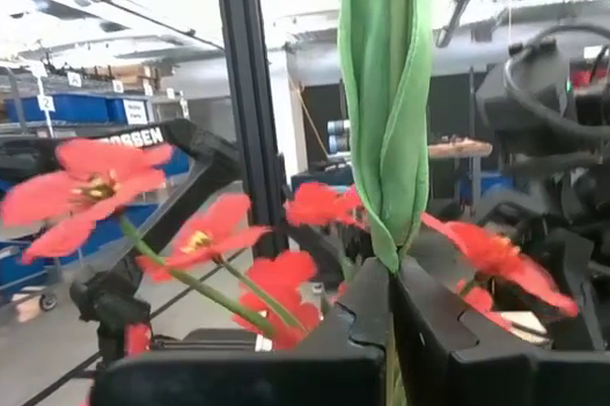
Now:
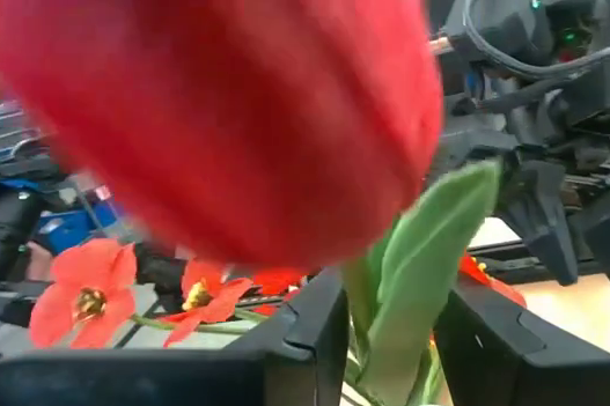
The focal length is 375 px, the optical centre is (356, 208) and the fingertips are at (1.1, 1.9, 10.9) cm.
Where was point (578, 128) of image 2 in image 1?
[605, 211]
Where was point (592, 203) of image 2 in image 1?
out of view
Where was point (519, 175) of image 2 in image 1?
[542, 246]
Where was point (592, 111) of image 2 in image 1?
out of view
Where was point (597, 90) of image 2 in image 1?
out of view
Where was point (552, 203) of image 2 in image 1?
[578, 281]
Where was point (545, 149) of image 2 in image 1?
[570, 226]
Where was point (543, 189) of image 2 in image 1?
[569, 264]
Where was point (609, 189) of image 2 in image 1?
out of view
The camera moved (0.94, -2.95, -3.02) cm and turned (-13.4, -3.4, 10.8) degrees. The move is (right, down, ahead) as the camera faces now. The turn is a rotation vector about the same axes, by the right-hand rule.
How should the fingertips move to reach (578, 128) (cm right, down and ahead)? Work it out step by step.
In image 1: (605, 211)
Lens distortion: small
With the camera's turn undone = (605, 211) rotated by (13.4, 3.4, -10.8) degrees = (637, 67)
Parallax in y = 67 - 128 = -61 px
Pixels from centre = 67 - 208 = -141 px
Depth = (focal length * move down - pixels from centre * move ahead) / parallax = (375 * (-2.95) - (-141) * (-3.02)) / (-61) = (-1106.25 - 425.82) / (-61) = -1532.07 / (-61) = 25.1 cm
Right of the camera ≈ 15.0 cm
Down from the camera ≈ -5.4 cm
From the fingertips = (right, down, depth) - fingertips = (15.0, -5.4, 25.1) - (1.1, 1.9, 10.9) = (13.9, -7.3, 14.2) cm
Between the fingers? no
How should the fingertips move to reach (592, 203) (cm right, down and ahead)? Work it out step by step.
In image 1: out of view, so can't triangulate
Estimated depth ≈ 27.9 cm
Right of the camera ≈ 17.8 cm
Down from the camera ≈ -0.4 cm
From the fingertips = (right, down, depth) - fingertips = (17.8, -0.4, 27.9) - (1.1, 1.9, 10.9) = (16.7, -2.3, 17.0) cm
Between the fingers? no
